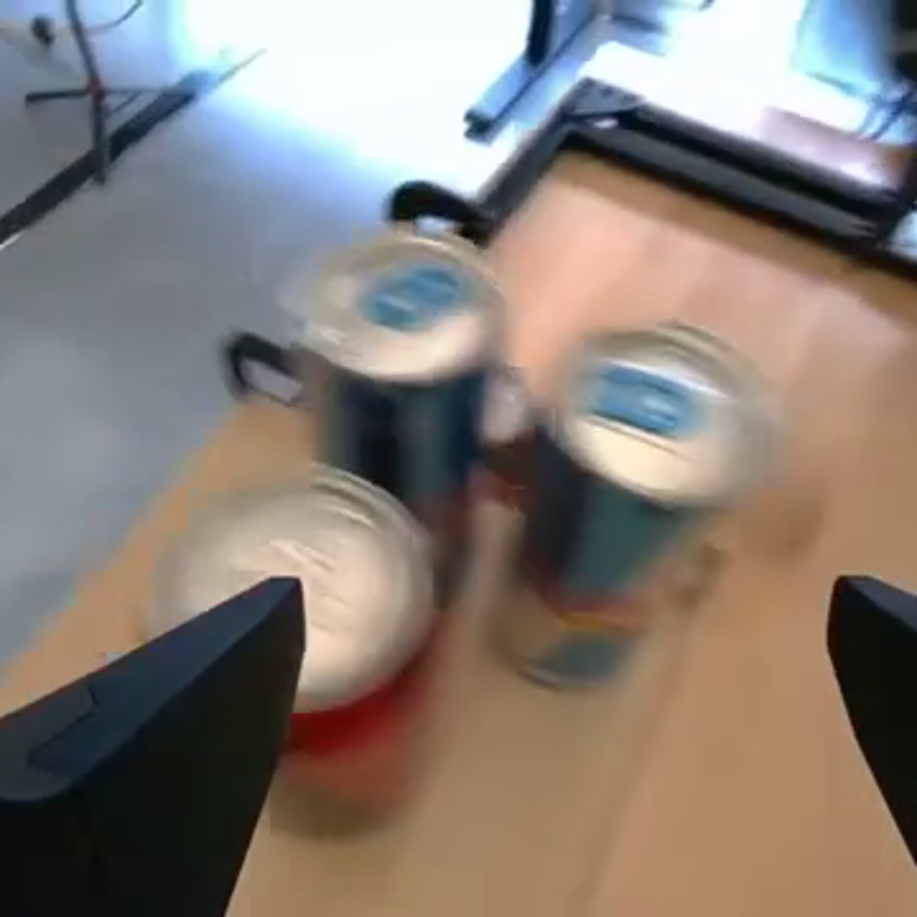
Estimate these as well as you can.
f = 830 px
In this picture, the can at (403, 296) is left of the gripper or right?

left

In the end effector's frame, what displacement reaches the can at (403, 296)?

left: 0.029 m, then up: 0.026 m, then forward: 0.103 m

